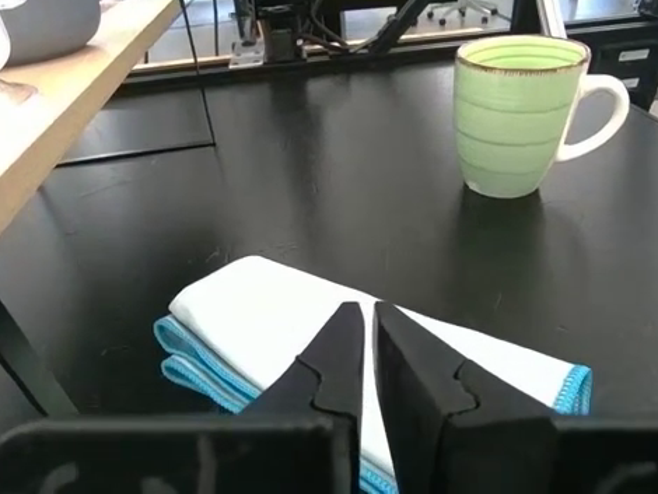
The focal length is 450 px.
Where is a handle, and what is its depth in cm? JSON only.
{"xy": [597, 81], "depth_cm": 31.1}
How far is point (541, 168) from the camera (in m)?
0.339
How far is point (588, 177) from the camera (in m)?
0.372
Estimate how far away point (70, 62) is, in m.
0.231
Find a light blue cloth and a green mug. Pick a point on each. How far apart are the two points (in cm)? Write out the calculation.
Light blue cloth: pixel (192, 367), depth ~ 23.0 cm
Green mug: pixel (522, 80), depth ~ 28.9 cm
Offset in the image plane ~ 25.7 cm
Depth offset = 28.9 - 23.0 = 5.9 cm
Total distance = sqrt(offset in the image plane**2 + depth offset**2) = sqrt(25.7**2 + 5.9**2) = 26.4 cm
